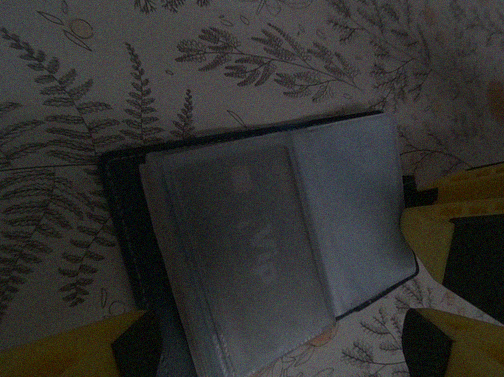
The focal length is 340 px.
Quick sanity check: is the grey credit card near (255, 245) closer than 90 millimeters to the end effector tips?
yes

